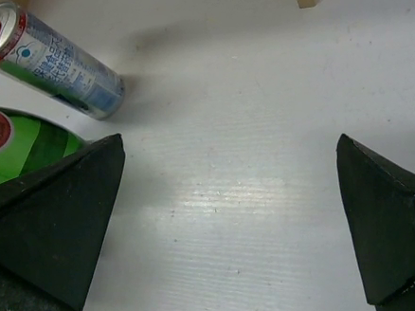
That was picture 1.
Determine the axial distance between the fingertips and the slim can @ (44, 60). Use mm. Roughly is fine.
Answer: 129 mm
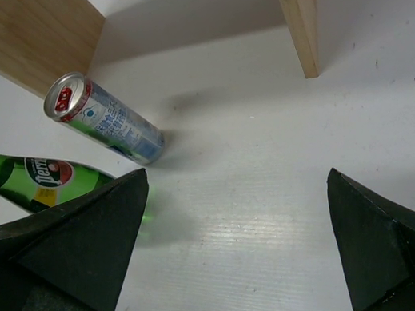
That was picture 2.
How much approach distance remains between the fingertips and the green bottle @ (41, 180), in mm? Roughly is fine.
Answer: 66 mm
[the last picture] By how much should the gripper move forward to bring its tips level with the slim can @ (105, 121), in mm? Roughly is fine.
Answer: 134 mm
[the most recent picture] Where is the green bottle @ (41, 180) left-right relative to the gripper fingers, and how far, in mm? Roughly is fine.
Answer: left by 177 mm
